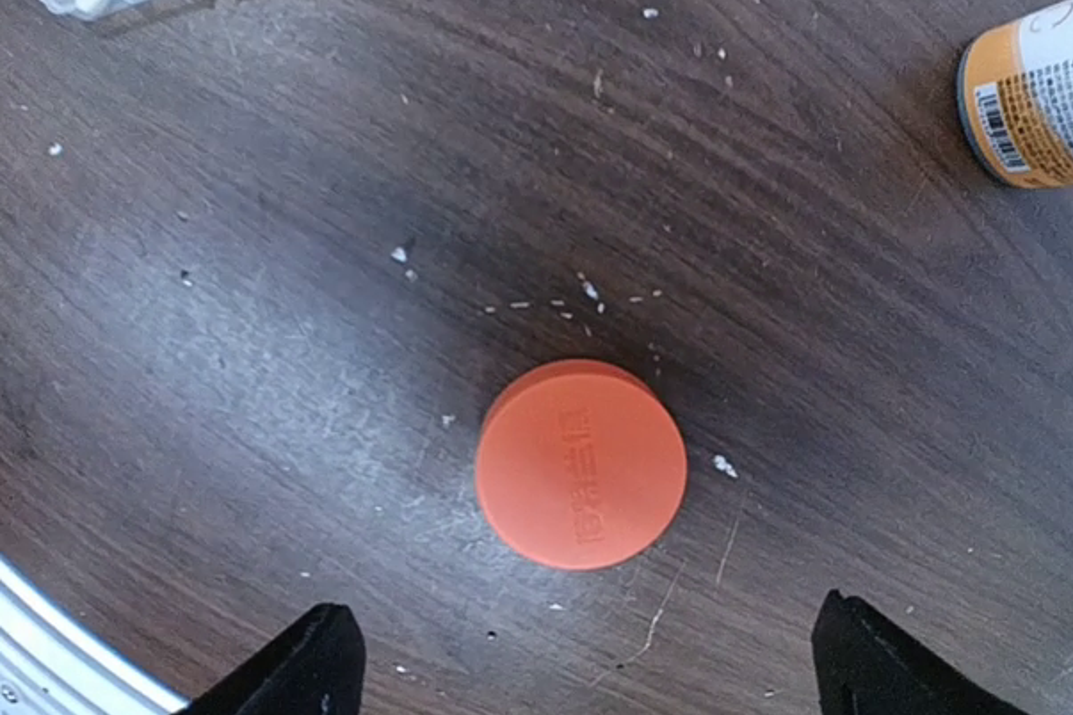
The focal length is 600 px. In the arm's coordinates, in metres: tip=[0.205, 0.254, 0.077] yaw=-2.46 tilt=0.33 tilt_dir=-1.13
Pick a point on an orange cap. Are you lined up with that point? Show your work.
Orange cap: pixel (579, 465)
Where the gripper would land: (570, 524)
Gap right in the picture ≈ 0.002 m
Gap up in the picture ≈ 0.015 m
Picture right, in the arm's axes = (cos(yaw), sin(yaw)) = (cos(-2.46), sin(-2.46)) = (-0.777, -0.630)
Picture up, in the arm's axes = (-sin(yaw), cos(yaw)) = (0.630, -0.777)
Move = gap right × picture right + gap up × picture up = 0.002 × (-0.777, -0.630) + 0.015 × (0.630, -0.777) = (0.008, -0.013) m
Target = tip + move = (0.205, 0.254) + (0.008, -0.013) = (0.213, 0.241) m
Distance to move = √(0.008² + (-0.013)²) = 0.015 m
Lined up (within 0.02 m)? 0.015 < 0.02, so yes
